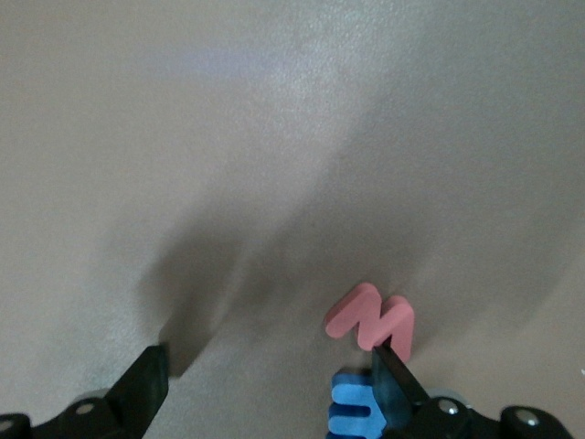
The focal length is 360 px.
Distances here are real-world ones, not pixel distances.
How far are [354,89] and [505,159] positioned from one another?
0.214 feet

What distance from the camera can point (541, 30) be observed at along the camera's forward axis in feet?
0.427

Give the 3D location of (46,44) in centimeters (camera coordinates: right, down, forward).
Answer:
(-9.3, -6.6, 13.1)

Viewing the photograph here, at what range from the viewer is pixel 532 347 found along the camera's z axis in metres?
0.147

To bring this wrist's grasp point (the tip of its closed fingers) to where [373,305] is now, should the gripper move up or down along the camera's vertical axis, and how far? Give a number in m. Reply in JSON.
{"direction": "up", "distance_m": 0.027}

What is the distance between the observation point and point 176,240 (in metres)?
0.141

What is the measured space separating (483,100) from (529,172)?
0.034 m

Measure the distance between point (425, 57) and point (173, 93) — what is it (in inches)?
3.77

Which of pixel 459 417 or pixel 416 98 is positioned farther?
pixel 416 98

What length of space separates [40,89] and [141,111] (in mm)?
39

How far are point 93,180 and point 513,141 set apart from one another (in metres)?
0.164

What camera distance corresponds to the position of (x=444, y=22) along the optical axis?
0.130 metres

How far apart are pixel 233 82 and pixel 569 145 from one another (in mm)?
132

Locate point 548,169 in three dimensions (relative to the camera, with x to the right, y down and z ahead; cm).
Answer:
(9.9, -2.0, 13.7)

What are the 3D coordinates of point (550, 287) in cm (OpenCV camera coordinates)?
(10.5, 2.7, 14.3)

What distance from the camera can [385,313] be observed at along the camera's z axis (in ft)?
0.451

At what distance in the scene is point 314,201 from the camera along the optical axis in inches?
5.46

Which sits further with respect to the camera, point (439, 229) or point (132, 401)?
point (439, 229)

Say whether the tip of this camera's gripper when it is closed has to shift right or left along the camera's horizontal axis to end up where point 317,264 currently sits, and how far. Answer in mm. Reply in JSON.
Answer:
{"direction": "right", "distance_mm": 20}

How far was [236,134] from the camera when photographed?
0.135 m

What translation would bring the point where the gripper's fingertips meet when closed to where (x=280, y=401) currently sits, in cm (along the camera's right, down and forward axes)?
(0.5, 1.7, -1.3)

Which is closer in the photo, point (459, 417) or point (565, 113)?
point (459, 417)

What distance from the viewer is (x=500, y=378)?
14.9 centimetres

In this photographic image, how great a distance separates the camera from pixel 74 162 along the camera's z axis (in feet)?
0.448

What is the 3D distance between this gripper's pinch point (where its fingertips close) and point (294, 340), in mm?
23
